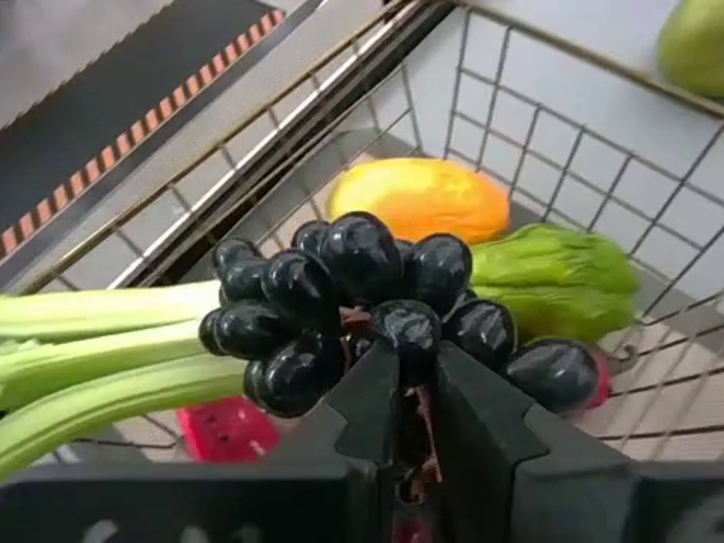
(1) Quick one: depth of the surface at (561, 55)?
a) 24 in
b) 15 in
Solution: b
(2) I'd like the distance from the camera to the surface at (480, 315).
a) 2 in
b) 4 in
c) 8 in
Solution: b
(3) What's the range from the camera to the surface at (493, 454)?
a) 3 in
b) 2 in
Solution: a
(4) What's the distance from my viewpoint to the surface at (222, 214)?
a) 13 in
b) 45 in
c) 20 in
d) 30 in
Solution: a
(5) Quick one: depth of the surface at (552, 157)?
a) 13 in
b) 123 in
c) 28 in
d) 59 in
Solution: a
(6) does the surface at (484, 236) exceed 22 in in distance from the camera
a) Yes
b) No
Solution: b
